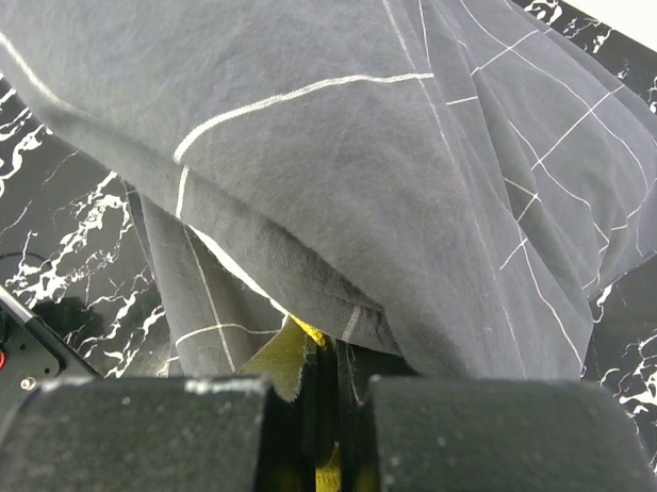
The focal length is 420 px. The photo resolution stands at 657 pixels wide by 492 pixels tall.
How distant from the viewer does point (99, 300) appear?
1.541ft

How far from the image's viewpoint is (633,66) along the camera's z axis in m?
0.50

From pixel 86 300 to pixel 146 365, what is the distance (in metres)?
0.10

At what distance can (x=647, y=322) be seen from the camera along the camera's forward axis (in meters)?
0.43

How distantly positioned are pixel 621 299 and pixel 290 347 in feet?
1.54

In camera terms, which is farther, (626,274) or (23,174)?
(23,174)

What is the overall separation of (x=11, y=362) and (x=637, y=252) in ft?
2.24

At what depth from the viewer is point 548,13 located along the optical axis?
0.53 meters

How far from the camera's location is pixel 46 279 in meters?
0.48

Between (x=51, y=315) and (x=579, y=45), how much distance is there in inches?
27.86

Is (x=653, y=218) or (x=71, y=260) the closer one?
(x=653, y=218)

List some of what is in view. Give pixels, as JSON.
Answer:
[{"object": "draped pillowcase", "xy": [414, 149]}]

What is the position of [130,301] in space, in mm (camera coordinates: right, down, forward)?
(-222, 63, 467)

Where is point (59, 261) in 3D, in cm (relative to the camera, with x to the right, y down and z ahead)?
(-31.3, 1.8, 48.3)

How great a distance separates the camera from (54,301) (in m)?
0.47

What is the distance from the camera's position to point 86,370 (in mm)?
449

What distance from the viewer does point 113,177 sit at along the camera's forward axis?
505mm

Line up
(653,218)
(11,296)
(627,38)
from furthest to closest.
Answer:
1. (627,38)
2. (11,296)
3. (653,218)
